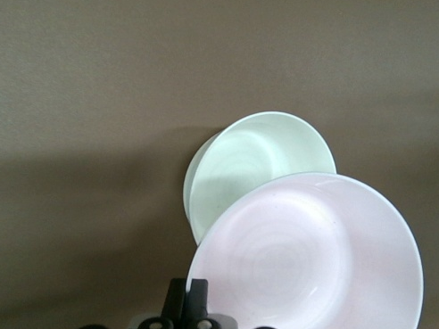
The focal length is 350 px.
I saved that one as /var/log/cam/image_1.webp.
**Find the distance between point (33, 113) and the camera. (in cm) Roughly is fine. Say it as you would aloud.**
twenty-one centimetres

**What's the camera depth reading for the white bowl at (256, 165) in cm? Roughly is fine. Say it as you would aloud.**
twenty-seven centimetres

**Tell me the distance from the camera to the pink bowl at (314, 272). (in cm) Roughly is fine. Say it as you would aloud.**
twenty centimetres

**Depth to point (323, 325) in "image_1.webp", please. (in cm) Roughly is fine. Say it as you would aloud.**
twenty centimetres

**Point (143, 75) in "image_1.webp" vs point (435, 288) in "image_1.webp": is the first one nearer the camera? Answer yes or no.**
yes

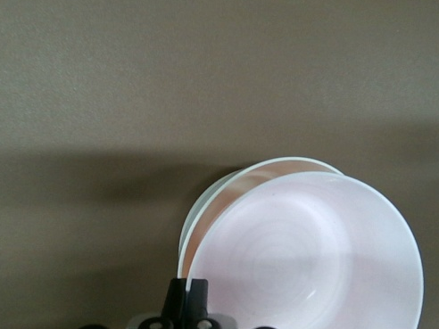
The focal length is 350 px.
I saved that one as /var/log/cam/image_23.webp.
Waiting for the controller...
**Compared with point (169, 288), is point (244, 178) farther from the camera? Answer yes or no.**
yes

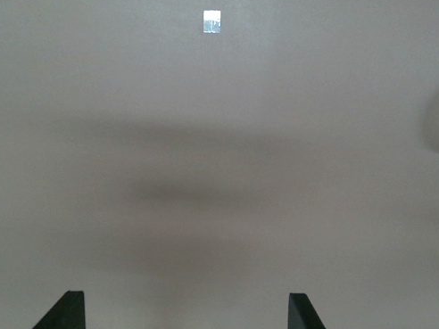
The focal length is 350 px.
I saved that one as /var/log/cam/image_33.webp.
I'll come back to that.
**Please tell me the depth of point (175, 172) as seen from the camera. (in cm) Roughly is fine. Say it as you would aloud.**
fifty-seven centimetres

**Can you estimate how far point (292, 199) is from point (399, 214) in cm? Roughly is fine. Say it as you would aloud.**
nineteen centimetres

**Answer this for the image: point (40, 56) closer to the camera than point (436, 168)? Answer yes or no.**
yes

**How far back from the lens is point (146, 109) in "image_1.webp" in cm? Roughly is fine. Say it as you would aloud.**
twenty-four centimetres

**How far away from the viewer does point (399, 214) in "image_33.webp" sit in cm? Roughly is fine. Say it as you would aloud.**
sixty-one centimetres

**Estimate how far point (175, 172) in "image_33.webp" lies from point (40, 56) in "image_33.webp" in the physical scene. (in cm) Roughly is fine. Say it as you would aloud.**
twenty-seven centimetres

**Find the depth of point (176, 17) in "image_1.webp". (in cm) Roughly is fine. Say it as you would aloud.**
twenty-five centimetres

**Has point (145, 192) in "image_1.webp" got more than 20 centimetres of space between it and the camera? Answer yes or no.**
yes

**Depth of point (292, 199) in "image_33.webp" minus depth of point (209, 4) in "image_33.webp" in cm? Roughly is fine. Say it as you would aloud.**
ten centimetres

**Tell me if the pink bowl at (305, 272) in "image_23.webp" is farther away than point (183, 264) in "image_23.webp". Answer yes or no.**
yes

